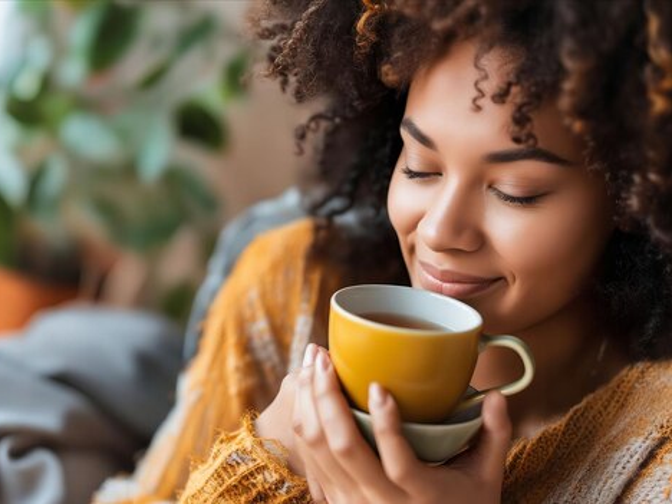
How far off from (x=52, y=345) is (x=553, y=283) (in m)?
0.82

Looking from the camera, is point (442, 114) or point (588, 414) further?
point (588, 414)

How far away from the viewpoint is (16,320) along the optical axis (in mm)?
1716

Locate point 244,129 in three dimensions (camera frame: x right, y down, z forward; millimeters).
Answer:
(-188, -251, 1882)

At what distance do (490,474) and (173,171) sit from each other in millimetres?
1061

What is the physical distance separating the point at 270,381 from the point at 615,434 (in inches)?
14.2

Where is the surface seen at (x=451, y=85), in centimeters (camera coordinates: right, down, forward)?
(9, -13, 71)

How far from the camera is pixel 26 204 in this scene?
60.8 inches

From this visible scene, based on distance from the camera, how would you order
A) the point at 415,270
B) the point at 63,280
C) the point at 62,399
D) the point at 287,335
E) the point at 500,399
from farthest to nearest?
the point at 63,280 → the point at 62,399 → the point at 287,335 → the point at 415,270 → the point at 500,399

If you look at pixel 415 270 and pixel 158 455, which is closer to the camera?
pixel 415 270

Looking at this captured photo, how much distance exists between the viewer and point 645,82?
0.61 meters

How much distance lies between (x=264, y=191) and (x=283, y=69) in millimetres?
1132

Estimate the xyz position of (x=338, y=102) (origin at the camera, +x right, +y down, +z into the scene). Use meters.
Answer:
(0.00, -0.15, 0.91)

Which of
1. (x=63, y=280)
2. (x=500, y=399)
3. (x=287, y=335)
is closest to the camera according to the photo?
(x=500, y=399)

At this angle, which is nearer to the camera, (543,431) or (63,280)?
(543,431)

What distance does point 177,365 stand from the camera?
4.58 ft

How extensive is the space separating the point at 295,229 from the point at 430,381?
455 mm

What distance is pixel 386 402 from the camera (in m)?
0.62

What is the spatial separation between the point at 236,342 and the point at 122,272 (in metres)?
0.84

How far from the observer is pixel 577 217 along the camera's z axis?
0.72 metres

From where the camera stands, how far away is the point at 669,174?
2.16 feet

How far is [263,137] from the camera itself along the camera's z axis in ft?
6.18

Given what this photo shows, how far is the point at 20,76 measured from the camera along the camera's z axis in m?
1.50
